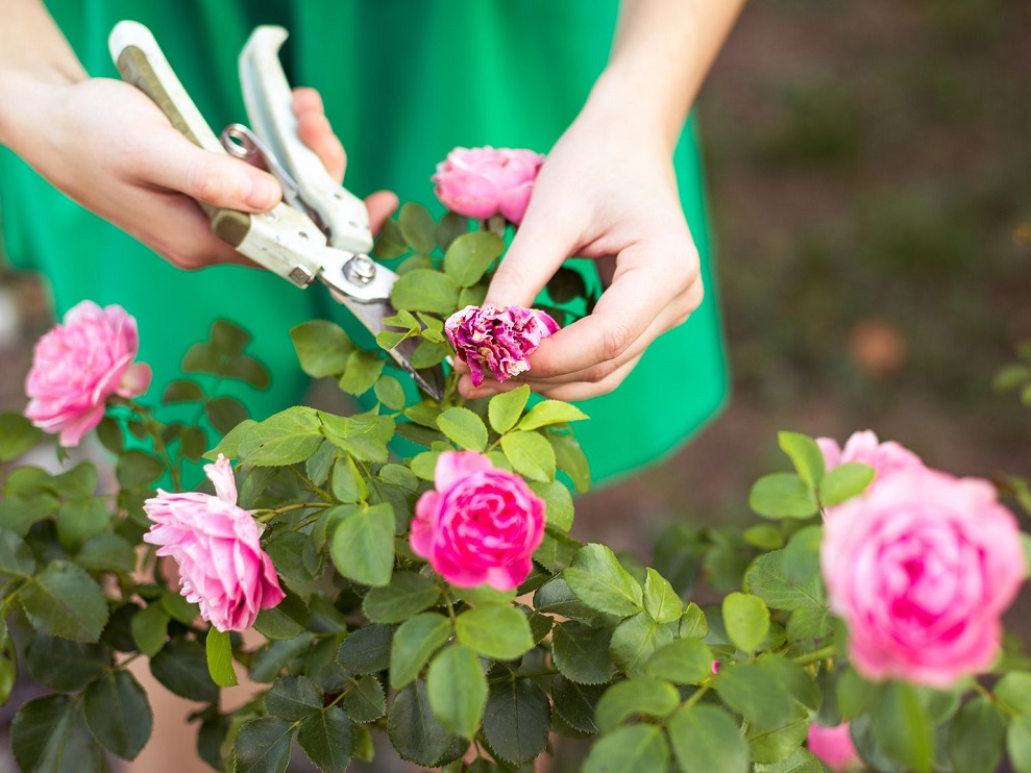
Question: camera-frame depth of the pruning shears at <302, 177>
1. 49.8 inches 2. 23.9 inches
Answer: 2

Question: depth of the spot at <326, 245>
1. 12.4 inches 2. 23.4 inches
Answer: 2

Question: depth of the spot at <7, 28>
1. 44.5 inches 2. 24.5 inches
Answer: 2

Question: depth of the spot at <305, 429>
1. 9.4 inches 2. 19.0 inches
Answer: 2

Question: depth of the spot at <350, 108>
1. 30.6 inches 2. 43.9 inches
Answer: 1

